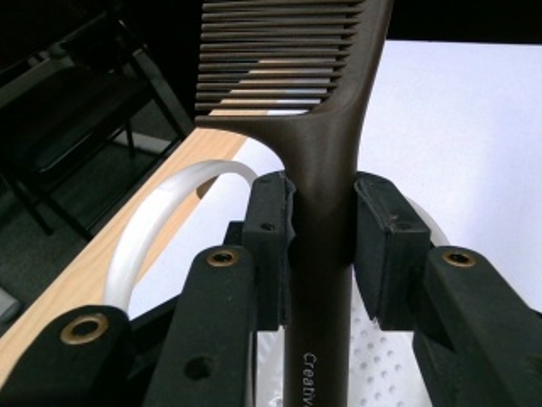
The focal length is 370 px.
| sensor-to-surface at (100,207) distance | 1409 millimetres |
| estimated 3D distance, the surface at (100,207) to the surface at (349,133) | 1466 millimetres |
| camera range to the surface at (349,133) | 96 millimetres |
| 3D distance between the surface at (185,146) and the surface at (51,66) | 1219 millimetres |
